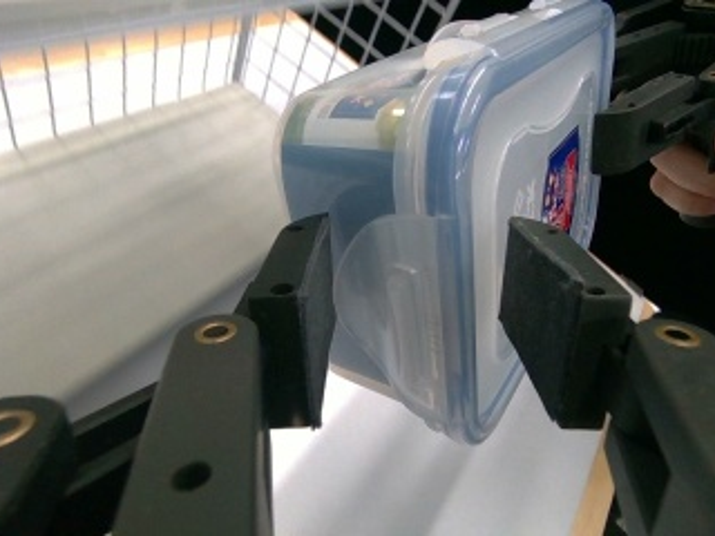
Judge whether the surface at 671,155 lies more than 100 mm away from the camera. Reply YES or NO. YES.
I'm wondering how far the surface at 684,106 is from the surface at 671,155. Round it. 6 cm.
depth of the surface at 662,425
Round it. 6 cm.
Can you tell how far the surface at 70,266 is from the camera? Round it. 28 cm.
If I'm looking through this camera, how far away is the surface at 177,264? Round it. 30 cm.
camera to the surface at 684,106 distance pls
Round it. 16 cm.
